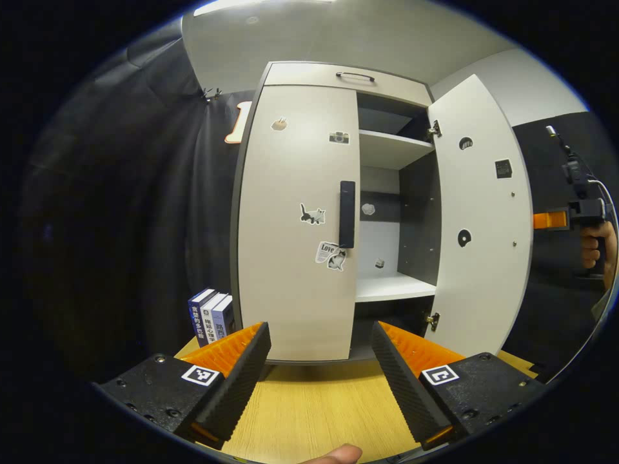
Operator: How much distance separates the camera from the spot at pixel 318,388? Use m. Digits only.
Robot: 0.385
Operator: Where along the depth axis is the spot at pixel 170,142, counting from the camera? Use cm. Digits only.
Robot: 58.7
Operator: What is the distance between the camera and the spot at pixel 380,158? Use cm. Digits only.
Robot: 59.3
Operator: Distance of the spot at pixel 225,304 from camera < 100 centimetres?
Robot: yes
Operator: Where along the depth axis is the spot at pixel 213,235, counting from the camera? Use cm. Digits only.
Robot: 81.5
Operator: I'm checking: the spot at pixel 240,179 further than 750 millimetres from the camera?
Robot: no
